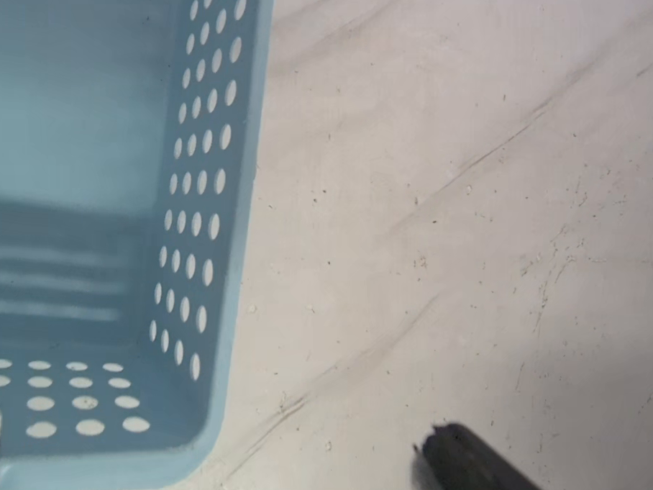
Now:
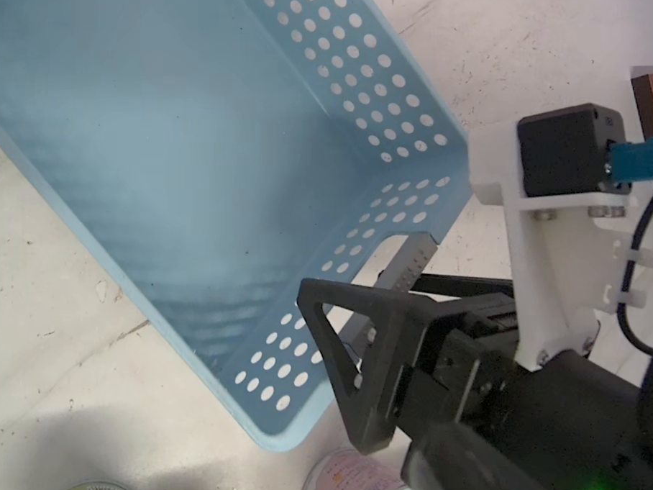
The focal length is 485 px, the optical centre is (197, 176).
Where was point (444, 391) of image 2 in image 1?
moved
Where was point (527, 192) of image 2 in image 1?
moved
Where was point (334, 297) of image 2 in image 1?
moved
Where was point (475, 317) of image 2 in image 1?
moved
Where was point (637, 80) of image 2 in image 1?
out of view
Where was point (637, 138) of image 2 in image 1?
out of view
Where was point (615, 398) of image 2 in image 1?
moved
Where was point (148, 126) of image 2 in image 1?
hidden
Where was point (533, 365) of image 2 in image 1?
out of view
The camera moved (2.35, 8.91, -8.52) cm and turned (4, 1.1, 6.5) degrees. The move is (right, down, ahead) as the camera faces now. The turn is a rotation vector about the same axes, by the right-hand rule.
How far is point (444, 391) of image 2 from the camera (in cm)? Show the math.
Match in image 1: it moved, so can't triangulate
Depth ≈ 18.0 cm
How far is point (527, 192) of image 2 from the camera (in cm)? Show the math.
Match in image 1: it moved, so can't triangulate
Depth ≈ 18.5 cm
